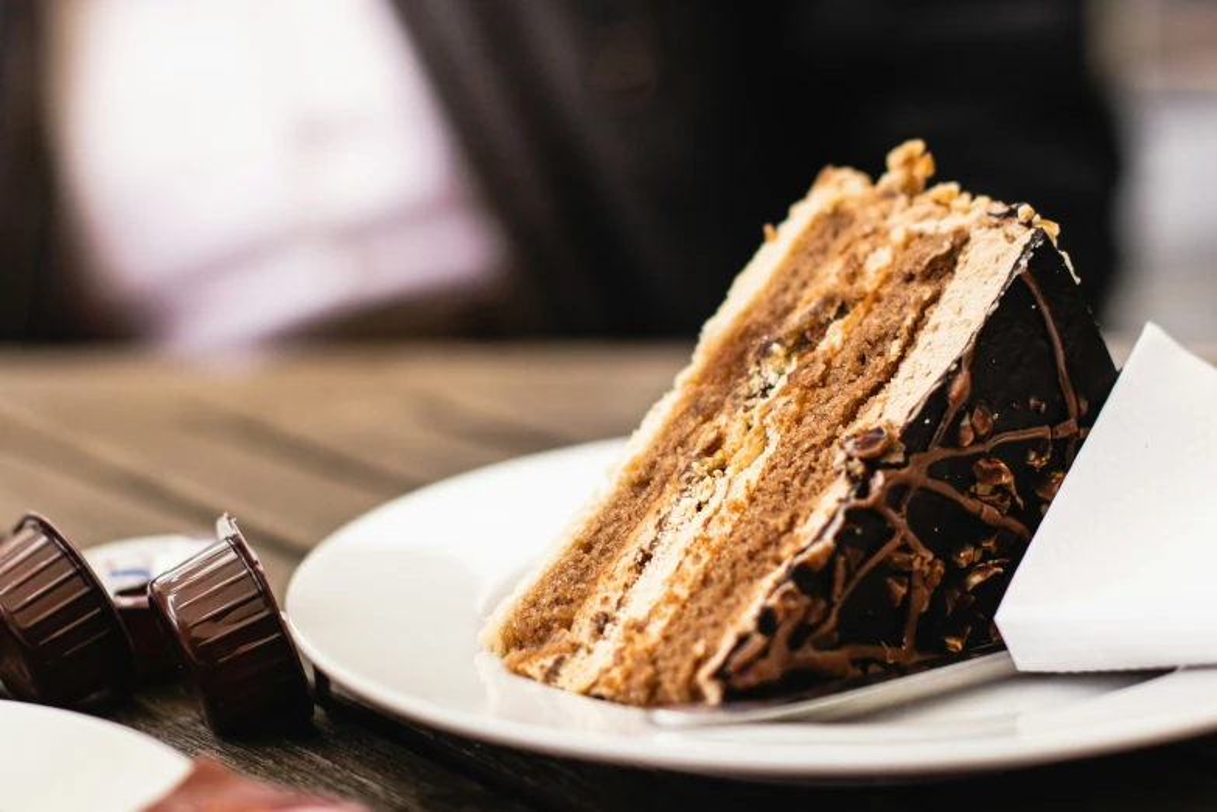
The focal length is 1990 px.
what depth is the slice of chocolate cake @ (829, 459) at
Answer in a sentence.
It's roughly 0.34 metres from the lens.

what depth is pixel (684, 475) at
Answer in a sentence.
It's roughly 0.37 metres from the lens.

what depth is pixel (185, 626) at
Answer in a sentence.
It's roughly 0.30 metres from the lens.

